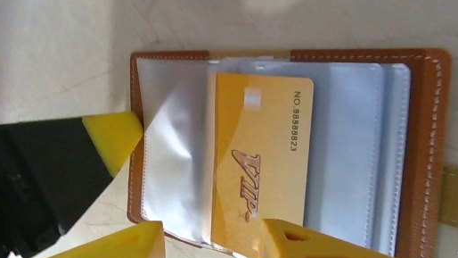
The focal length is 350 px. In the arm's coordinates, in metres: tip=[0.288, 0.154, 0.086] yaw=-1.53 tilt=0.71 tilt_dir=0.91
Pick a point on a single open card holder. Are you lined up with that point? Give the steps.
Single open card holder: pixel (421, 160)
Spot straight below the gripper: (298, 185)
Error right in the picture ≈ 0.046 m
Error up in the picture ≈ 0.014 m
Picture right, in the arm's axes = (cos(yaw), sin(yaw)) = (cos(-1.53), sin(-1.53)) = (0.041, -0.999)
Picture up, in the arm's axes = (-sin(yaw), cos(yaw)) = (0.999, 0.041)
Move = error right × picture right + error up × picture up = 0.046 × (0.041, -0.999) + 0.014 × (0.999, 0.041) = (0.016, -0.045) m
Goal = tip + move = (0.288, 0.154) + (0.016, -0.045) = (0.304, 0.109) m
Length of the move = √(0.016² + (-0.045)²) = 0.048 m
Lined up (within 0.02 m)? 0.048 ≥ 0.02, so no
